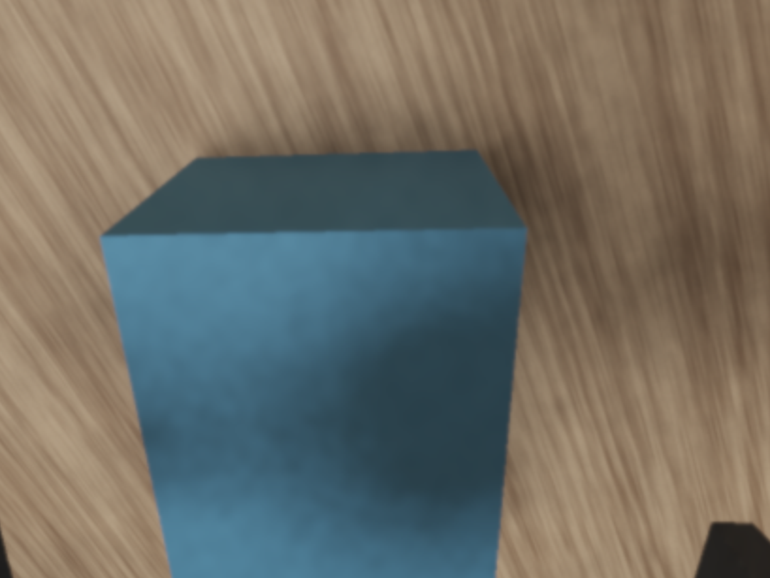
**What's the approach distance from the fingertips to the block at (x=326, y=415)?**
0.014 m.

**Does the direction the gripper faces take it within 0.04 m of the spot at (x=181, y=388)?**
Yes.

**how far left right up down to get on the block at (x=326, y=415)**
0.003 m left and 0.014 m up.

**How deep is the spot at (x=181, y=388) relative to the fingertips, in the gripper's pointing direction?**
0.014 m.

